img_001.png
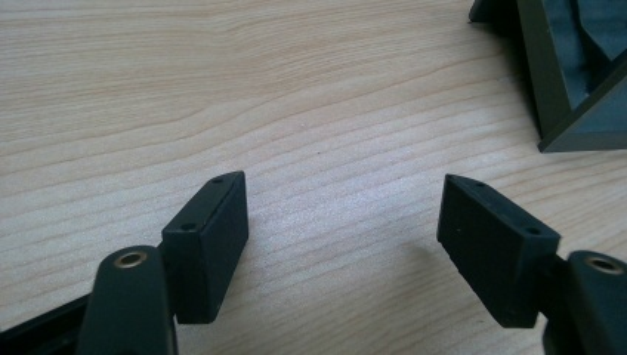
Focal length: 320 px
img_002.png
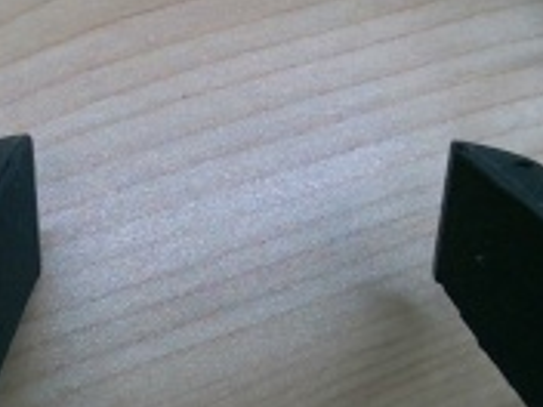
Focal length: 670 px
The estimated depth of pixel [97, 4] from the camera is 13.0 centimeters.
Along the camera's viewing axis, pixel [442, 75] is 14.0 centimeters out.
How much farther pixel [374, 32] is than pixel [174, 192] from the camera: 2.6 centimeters.
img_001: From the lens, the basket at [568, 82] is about 12.7 centimeters away.
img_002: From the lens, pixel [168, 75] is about 12.6 centimeters away.
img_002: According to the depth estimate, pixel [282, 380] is 10.6 centimeters from the camera.
